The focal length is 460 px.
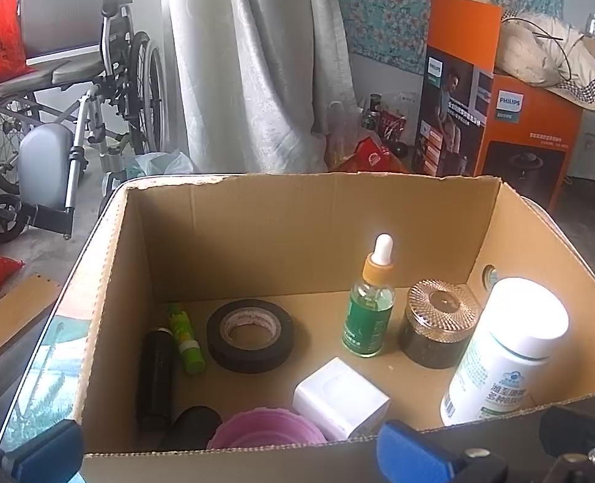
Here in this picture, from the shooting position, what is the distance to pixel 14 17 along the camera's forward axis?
3.480 feet

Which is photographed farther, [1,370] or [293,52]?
[293,52]

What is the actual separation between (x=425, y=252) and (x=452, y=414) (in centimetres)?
15.5

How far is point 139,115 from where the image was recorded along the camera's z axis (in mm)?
1365

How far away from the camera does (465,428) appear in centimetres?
16.7

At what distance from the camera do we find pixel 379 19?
1.808m

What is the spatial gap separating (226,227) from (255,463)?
216mm

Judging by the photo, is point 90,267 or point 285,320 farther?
point 90,267

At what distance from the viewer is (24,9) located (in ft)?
4.298

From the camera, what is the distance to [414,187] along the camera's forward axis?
36.4 centimetres

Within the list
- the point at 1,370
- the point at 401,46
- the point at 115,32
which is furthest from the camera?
the point at 401,46

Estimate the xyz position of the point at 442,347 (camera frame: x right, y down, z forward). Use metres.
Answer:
(0.112, 0.077, 0.329)

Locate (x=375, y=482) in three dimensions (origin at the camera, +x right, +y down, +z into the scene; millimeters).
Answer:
(40, 112, 193)

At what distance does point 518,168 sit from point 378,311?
52.86 inches

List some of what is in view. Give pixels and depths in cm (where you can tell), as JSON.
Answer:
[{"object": "pink cup", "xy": [265, 434], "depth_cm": 26.9}, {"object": "black tape roll", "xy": [251, 336], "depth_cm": 35.0}, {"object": "open brown cardboard box", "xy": [129, 280]}]

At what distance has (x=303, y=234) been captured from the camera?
36.8cm

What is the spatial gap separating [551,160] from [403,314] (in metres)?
1.372

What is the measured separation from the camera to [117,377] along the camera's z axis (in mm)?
229
